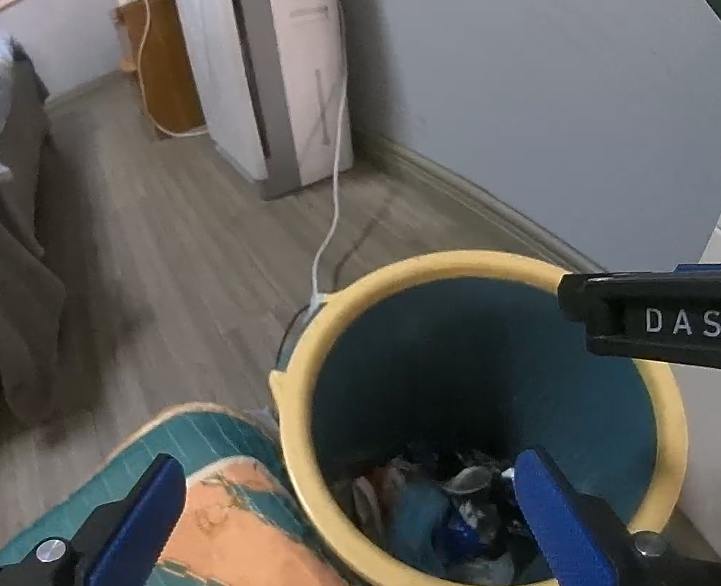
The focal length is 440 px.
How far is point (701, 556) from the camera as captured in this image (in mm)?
339

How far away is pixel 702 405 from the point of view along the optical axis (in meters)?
0.335

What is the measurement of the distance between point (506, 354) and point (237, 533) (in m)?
0.271

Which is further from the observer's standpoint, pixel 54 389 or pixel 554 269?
pixel 54 389

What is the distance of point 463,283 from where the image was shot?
0.341m

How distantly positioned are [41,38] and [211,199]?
2397mm

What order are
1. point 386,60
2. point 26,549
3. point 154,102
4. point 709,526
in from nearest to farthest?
point 26,549, point 709,526, point 386,60, point 154,102

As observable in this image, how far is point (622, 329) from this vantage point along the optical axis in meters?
0.101

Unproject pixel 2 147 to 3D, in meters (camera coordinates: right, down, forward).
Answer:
(-0.779, -0.346, 0.696)

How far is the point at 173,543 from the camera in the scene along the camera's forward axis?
0.212 metres

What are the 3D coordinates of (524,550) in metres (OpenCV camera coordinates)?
(0.157, 0.238, 0.344)

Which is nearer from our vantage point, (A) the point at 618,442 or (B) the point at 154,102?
(A) the point at 618,442

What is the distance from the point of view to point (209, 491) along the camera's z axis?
0.781 feet

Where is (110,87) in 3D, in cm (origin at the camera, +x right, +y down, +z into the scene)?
(-156.0, -134.1, 225.7)

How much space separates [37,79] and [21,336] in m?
1.761

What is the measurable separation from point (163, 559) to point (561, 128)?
0.662 metres

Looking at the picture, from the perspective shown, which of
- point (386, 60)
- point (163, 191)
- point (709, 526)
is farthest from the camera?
point (163, 191)

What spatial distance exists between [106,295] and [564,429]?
800 millimetres

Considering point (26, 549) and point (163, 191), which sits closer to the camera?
point (26, 549)

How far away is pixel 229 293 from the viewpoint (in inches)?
28.62

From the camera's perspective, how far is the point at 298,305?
696 mm

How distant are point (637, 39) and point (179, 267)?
82.7 centimetres

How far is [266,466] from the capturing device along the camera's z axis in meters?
0.277
